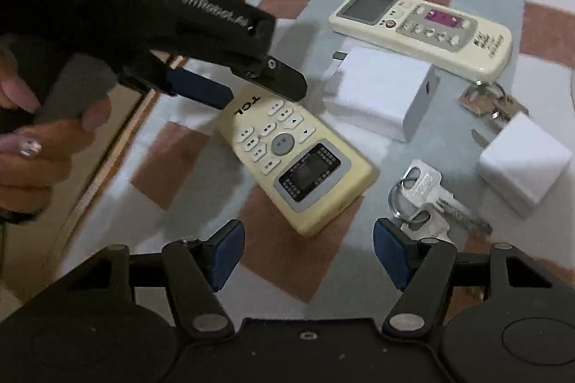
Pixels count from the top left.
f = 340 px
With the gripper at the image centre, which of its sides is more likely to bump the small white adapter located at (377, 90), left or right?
right
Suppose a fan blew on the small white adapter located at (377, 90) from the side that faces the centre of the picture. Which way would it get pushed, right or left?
right
